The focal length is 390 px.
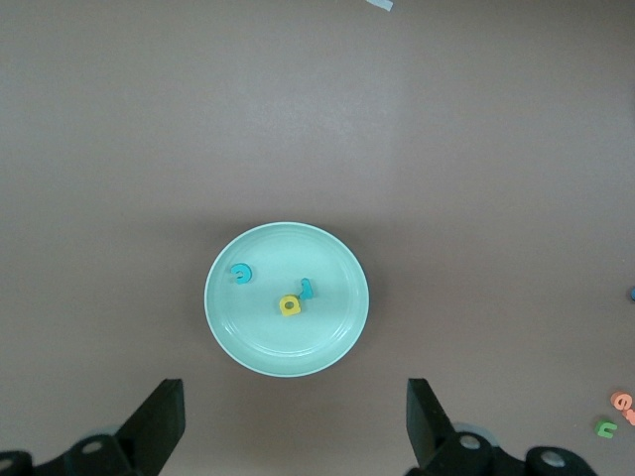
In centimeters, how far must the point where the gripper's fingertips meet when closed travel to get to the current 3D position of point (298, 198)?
32.3

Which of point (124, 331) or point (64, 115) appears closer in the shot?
point (64, 115)

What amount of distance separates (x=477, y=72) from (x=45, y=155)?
1.678ft

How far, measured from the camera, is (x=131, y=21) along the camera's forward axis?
16.43 inches

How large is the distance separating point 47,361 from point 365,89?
52.5 cm

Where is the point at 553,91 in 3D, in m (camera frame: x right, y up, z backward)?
(0.276, 0.179, -0.453)

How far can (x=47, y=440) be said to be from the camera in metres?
0.52

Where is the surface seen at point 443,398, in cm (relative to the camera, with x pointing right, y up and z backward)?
(16.9, -21.6, -53.0)

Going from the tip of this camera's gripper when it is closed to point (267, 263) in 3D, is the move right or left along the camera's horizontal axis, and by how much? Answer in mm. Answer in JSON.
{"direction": "left", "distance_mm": 55}

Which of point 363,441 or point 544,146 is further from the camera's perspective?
point 363,441

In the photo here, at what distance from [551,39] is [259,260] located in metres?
0.43

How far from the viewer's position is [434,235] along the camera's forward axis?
482 millimetres

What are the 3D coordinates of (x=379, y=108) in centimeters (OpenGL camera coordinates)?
(6.9, 15.6, -44.8)

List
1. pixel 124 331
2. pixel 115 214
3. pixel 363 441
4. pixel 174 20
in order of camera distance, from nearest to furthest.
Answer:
pixel 174 20
pixel 115 214
pixel 124 331
pixel 363 441

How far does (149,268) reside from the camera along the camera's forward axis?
474 millimetres

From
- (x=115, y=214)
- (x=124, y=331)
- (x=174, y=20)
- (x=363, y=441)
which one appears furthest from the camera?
(x=363, y=441)

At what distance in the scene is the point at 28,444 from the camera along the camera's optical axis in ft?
1.69

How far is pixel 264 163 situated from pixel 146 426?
1.212 ft

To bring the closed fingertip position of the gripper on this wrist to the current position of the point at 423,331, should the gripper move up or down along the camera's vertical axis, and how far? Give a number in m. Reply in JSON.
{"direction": "down", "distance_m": 0.056}

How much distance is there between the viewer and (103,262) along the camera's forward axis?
0.47 metres

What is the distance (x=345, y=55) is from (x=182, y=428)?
0.41 m

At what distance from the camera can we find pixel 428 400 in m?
0.13

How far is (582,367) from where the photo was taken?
531mm

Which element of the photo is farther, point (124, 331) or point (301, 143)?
point (124, 331)

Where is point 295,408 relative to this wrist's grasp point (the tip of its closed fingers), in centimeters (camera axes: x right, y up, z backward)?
(-2.4, -16.4, -35.8)

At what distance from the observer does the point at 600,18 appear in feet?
1.44

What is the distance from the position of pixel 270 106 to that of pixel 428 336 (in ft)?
1.16
